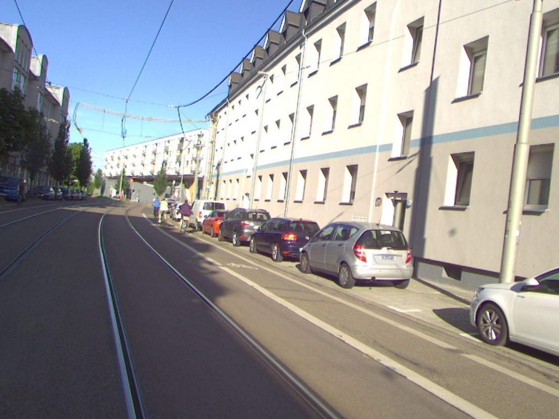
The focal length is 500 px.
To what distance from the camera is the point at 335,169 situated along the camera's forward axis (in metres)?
21.2

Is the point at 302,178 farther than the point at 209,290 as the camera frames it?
Yes

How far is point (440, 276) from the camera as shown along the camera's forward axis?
1426cm

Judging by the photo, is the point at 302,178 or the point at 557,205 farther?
the point at 302,178

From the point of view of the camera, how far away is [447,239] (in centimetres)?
1396

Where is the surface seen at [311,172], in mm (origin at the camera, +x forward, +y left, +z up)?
(23548, -1543, 1664)

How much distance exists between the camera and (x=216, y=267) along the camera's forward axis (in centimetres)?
1280

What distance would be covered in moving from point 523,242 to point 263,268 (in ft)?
23.2

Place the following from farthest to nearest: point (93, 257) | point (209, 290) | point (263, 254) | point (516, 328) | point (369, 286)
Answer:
1. point (263, 254)
2. point (369, 286)
3. point (93, 257)
4. point (209, 290)
5. point (516, 328)

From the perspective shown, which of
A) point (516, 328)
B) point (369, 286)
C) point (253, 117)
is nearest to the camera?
point (516, 328)

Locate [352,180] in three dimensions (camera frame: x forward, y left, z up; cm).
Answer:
(2038, -304, 113)

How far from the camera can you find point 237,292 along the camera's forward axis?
9.16m

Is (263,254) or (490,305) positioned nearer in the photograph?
(490,305)

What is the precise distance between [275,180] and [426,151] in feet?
46.3

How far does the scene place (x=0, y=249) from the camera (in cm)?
1109

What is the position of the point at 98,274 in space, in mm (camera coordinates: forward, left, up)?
(9301, 3343, -1169)

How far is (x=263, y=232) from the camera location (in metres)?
18.4

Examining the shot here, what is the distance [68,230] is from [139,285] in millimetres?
11049

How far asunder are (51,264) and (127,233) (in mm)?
10481

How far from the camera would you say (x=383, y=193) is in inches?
690

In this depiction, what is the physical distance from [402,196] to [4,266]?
39.5 ft

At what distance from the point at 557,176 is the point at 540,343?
18.0 ft

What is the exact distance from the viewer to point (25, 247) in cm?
1202
